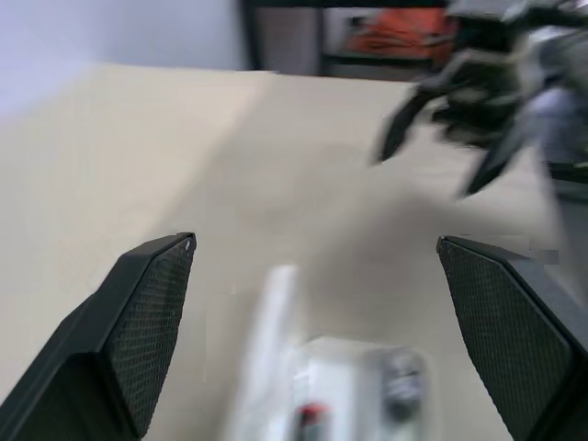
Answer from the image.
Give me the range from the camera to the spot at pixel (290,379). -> 251 millimetres
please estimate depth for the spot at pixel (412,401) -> 235 millimetres
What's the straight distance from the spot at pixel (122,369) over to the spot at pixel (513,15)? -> 289 millimetres
